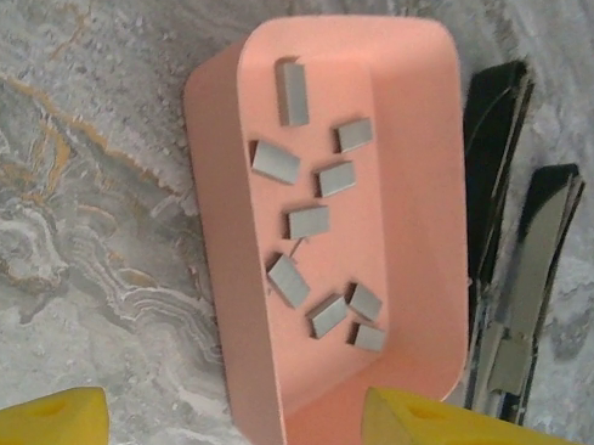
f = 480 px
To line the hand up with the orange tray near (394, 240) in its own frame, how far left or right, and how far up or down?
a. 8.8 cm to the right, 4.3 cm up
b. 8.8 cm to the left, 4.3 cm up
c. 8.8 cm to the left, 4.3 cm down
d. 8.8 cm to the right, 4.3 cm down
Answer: d
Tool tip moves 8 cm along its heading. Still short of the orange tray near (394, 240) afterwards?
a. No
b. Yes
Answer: b
